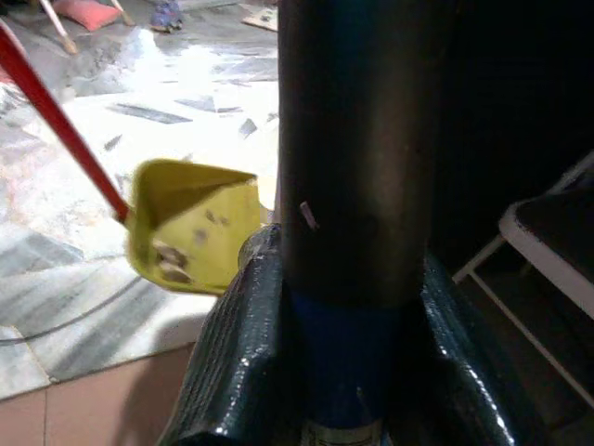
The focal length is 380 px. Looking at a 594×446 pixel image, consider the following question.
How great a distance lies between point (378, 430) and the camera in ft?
0.227

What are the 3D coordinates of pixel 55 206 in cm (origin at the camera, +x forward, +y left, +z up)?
(116.7, 74.6, 2.9)

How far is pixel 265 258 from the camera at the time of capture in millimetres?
71

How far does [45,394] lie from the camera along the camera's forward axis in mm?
793

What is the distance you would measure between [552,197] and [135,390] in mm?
971

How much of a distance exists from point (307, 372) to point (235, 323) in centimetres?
1.6

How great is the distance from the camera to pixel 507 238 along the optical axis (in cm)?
73.2

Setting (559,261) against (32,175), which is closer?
(559,261)

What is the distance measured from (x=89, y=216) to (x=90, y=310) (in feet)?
1.143

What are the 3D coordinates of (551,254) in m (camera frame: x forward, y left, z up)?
(0.647, -0.437, -0.065)

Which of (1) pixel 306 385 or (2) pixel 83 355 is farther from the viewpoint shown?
(2) pixel 83 355

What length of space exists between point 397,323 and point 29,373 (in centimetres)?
101.2

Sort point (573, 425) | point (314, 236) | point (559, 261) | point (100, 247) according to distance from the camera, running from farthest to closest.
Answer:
1. point (100, 247)
2. point (573, 425)
3. point (559, 261)
4. point (314, 236)

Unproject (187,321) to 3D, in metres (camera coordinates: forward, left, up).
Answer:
(0.938, 0.272, -0.260)

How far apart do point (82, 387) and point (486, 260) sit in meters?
0.979

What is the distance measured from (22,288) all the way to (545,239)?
3.853 feet

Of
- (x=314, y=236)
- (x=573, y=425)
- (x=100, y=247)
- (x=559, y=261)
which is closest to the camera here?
(x=314, y=236)

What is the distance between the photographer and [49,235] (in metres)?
1.083

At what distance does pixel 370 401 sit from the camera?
0.216 feet

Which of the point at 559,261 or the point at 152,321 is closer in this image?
the point at 559,261

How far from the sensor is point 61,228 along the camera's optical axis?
110.9 cm

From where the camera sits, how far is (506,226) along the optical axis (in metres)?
0.737

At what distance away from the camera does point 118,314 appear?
0.932 metres
